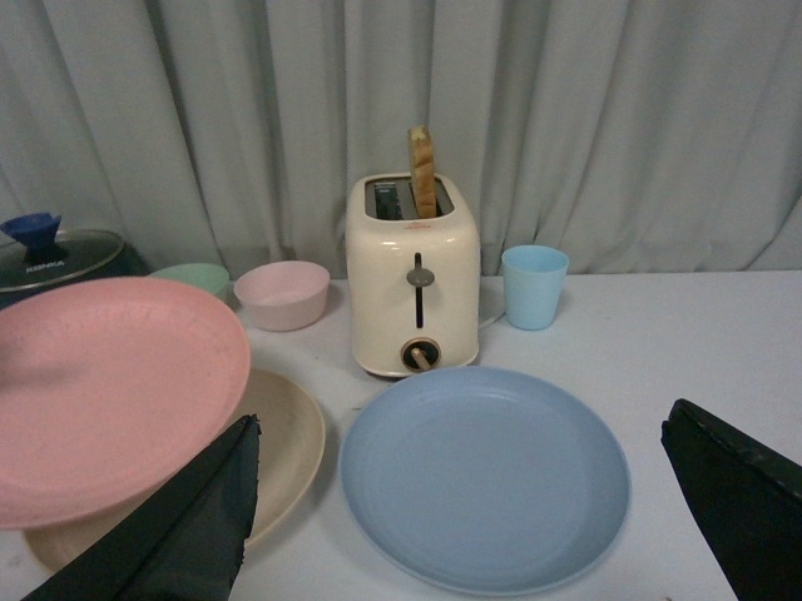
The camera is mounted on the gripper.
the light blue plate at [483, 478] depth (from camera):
16.0 in
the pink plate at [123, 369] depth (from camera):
16.6 in
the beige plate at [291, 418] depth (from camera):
18.1 in
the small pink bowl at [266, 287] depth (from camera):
26.4 in
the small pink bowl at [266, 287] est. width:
4.4 in
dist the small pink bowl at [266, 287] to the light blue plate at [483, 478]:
15.7 in
